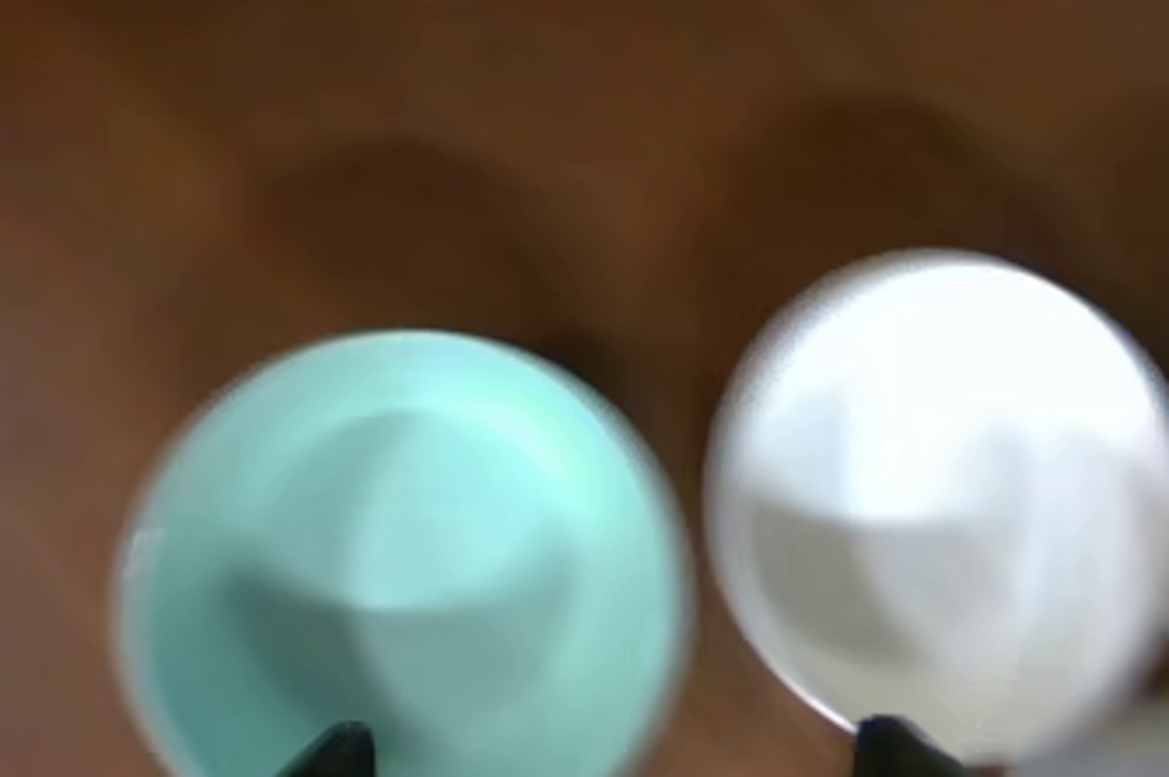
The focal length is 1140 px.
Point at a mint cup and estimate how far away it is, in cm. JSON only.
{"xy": [404, 565], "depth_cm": 29.6}
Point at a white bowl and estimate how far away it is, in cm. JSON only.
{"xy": [950, 439], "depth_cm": 32.4}
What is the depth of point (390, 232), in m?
0.30
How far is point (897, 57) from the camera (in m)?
0.33
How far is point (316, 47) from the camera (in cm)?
30.5
